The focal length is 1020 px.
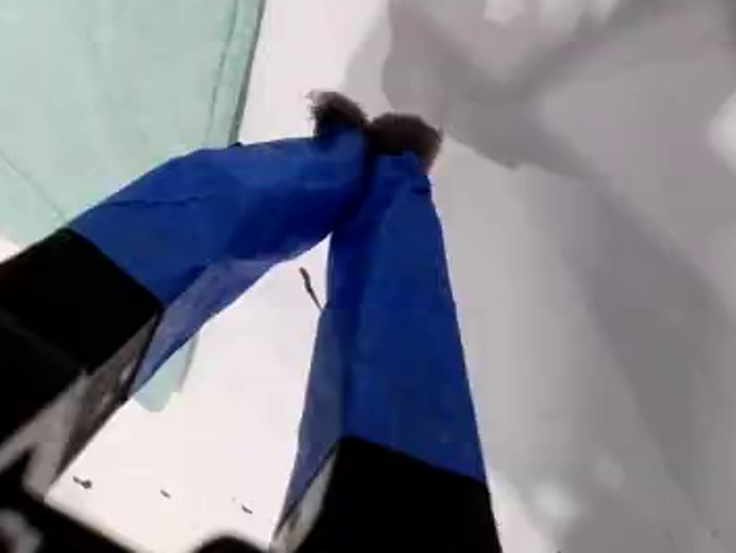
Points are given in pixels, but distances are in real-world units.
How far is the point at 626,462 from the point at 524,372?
2.1cm

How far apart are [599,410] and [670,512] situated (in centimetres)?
1.8

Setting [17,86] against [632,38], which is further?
[17,86]

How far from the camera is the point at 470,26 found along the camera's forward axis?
0.471 ft

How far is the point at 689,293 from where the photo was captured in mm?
135

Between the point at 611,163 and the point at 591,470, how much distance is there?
0.180 feet

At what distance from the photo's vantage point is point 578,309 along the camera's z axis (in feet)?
0.50

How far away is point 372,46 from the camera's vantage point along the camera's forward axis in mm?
162

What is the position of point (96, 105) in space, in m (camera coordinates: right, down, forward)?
(-0.065, -0.041, 0.242)

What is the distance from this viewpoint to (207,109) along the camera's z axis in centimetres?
21.1

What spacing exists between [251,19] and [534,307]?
3.06 inches

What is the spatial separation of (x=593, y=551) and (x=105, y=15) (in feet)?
0.49

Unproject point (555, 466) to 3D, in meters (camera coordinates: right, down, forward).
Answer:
(0.031, 0.031, 0.171)

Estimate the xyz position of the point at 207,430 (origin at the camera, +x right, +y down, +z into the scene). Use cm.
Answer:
(-4.0, 3.9, 25.8)

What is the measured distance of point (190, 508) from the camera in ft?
0.93

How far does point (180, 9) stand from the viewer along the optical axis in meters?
0.20

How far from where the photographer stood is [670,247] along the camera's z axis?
134 millimetres

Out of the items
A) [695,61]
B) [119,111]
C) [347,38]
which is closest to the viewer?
[695,61]

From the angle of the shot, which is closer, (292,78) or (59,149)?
(292,78)

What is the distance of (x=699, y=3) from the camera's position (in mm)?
116

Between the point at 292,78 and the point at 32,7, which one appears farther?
the point at 32,7

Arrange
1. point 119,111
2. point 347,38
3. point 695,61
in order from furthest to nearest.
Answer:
point 119,111
point 347,38
point 695,61

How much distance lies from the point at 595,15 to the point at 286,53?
7.1cm
